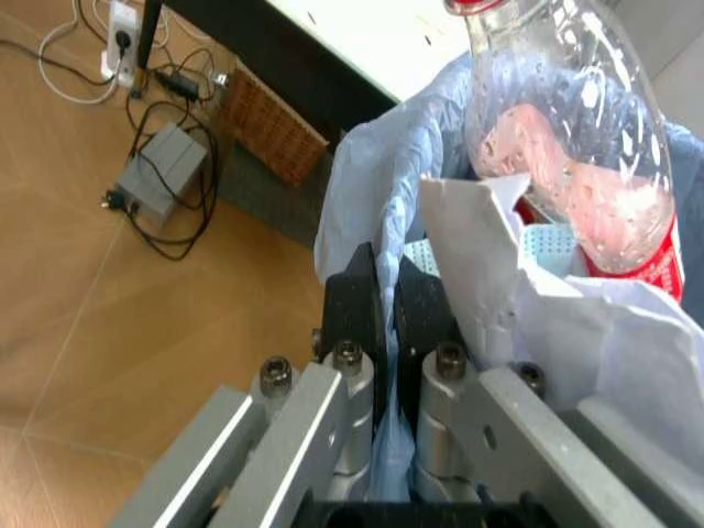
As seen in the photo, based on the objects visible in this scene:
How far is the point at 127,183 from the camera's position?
2.995 feet

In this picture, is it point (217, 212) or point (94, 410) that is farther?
point (217, 212)

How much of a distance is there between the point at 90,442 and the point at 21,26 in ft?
2.954

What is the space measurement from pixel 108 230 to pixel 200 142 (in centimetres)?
37.5

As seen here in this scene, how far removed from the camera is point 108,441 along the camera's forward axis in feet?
2.291

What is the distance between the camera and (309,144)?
41.07 inches

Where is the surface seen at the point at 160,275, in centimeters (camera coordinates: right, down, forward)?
(-47.8, 1.8, 89.4)

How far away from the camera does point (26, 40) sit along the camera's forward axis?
972 millimetres

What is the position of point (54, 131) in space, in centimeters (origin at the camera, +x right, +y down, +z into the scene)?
(-75.6, -25.8, 90.5)

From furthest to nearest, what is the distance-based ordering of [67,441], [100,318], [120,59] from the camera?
[120,59] > [100,318] > [67,441]

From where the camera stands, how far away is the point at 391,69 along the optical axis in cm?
25.6

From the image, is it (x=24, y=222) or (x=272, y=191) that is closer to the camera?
(x=24, y=222)

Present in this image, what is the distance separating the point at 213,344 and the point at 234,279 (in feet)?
0.528

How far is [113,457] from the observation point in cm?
69.3

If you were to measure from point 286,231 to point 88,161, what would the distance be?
1.791ft

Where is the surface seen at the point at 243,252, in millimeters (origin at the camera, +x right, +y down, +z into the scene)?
(-314, -30, 1054)

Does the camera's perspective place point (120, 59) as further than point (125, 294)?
Yes

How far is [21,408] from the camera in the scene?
2.138 feet

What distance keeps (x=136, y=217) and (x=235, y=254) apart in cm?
26.0

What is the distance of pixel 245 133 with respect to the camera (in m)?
1.038

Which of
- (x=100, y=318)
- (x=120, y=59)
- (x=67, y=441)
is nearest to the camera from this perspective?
(x=67, y=441)

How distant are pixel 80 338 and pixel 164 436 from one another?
23.5cm

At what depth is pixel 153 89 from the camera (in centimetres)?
113.5
